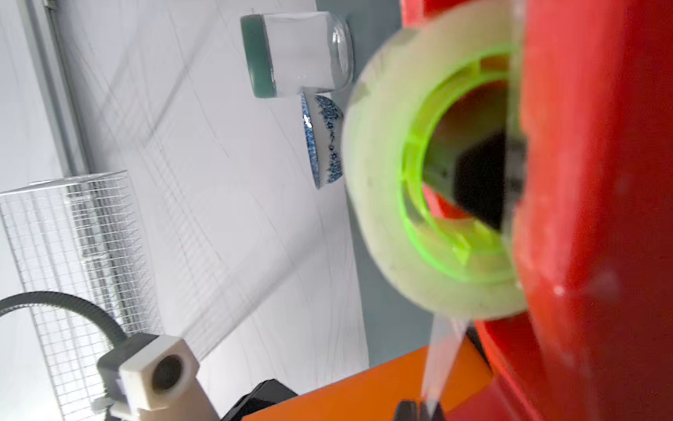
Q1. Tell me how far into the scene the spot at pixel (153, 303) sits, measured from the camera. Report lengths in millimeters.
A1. 750

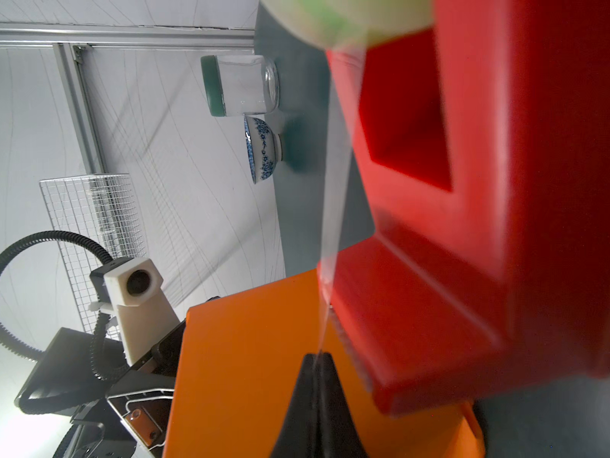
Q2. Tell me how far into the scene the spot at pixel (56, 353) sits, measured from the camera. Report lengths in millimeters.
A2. 250

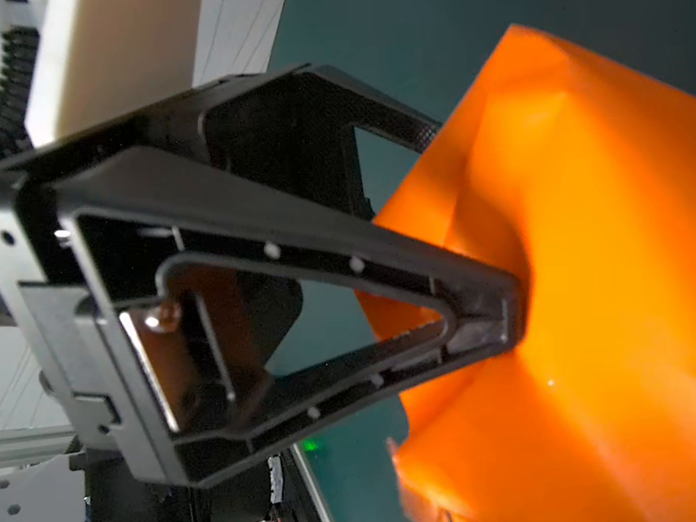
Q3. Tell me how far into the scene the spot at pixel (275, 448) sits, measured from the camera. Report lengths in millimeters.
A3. 116

